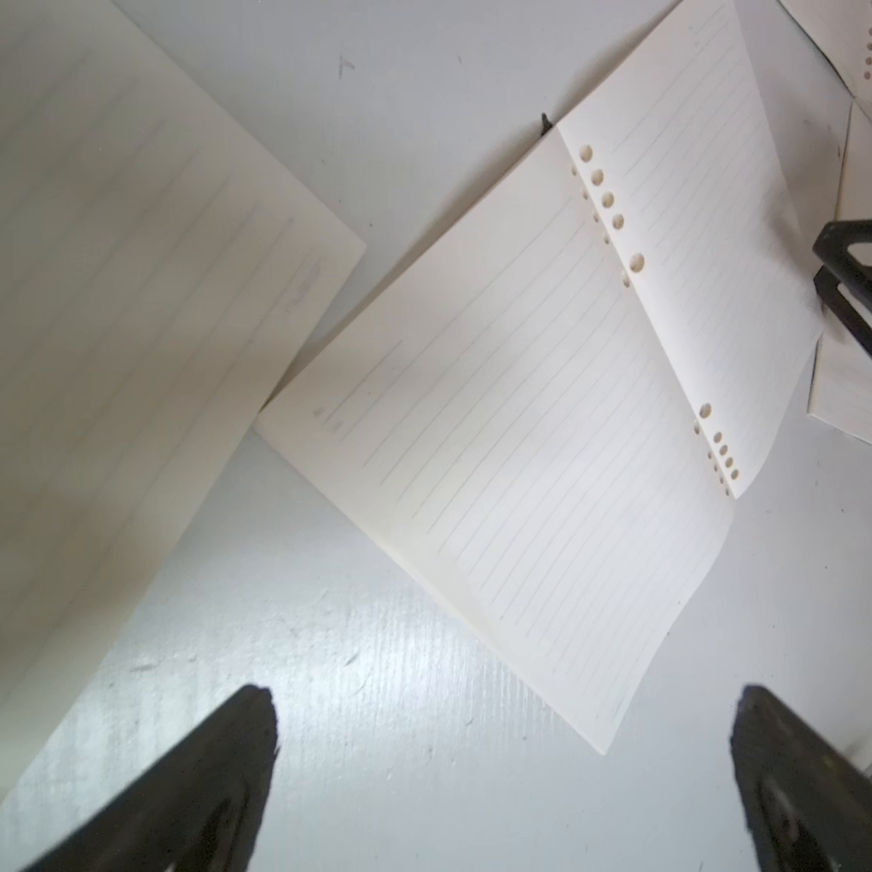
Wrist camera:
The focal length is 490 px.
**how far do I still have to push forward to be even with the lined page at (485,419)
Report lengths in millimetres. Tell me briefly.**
Still 98 millimetres.

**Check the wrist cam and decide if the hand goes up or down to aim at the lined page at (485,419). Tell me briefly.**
Up, as the camera sees it.

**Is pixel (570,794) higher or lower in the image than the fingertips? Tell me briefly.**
In the image, pixel (570,794) appears lower than the fingertips.

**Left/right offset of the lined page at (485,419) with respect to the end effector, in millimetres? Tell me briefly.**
Probably 7 millimetres to the left.

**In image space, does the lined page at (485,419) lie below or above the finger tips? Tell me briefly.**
In the image, the lined page at (485,419) is above the finger tips.

